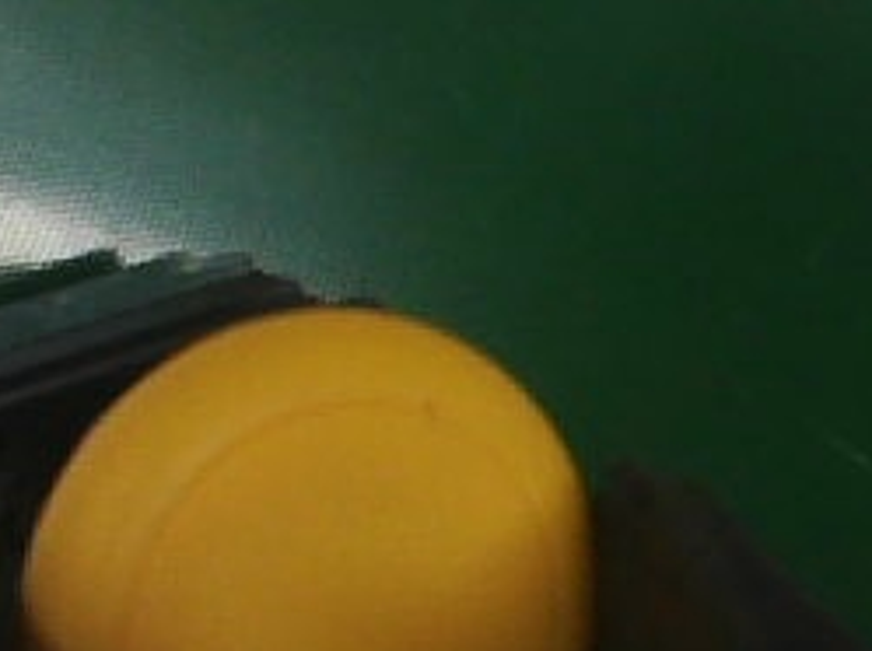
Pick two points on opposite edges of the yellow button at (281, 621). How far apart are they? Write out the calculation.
Real size ≈ 3.7 cm
Edges: (29, 621), (590, 621)
Size in pixels = 590 − 29 = 561 px
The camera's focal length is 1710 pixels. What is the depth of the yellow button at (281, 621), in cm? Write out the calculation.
Distance = focal length × real size ÷ size in pixels = 1710 × 3.7 ÷ 561 = 11.3 cm
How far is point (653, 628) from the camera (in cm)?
10.8
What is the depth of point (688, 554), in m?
0.106
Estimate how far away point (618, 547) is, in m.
0.117
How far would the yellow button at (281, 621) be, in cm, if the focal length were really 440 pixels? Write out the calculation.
Distance = focal length × real size ÷ size in pixels = 440 × 3.7 ÷ 561 = 2.9 cm
